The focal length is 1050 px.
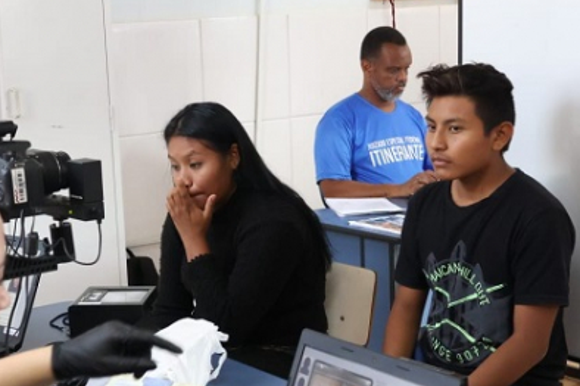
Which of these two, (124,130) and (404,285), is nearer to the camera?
(404,285)

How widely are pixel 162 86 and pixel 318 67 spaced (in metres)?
0.85

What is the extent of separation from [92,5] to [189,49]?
2.57ft

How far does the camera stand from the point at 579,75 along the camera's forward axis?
8.48 ft

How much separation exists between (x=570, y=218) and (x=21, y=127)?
201 cm

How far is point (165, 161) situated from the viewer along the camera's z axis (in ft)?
14.5

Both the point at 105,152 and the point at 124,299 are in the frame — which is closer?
the point at 124,299

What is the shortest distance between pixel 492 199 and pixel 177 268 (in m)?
0.80

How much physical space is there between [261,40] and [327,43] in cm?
37

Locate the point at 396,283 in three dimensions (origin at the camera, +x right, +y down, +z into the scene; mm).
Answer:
(256, 218, 2531)

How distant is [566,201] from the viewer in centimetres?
266

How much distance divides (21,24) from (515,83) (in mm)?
1771

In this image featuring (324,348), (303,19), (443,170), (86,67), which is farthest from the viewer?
(303,19)

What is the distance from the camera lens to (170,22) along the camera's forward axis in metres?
4.40

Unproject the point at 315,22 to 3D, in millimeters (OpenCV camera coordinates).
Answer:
(117, -782, 4851)

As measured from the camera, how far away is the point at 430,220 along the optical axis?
246 centimetres

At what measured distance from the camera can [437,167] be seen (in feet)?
7.98

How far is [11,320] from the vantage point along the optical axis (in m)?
2.57

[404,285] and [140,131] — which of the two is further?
[140,131]

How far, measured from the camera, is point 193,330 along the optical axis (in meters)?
2.18

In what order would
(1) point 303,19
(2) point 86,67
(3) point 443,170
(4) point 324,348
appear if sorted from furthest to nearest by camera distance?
1. (1) point 303,19
2. (2) point 86,67
3. (3) point 443,170
4. (4) point 324,348

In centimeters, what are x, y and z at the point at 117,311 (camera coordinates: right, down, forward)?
(-41, 28, 247)

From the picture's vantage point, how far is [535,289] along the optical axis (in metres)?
2.25
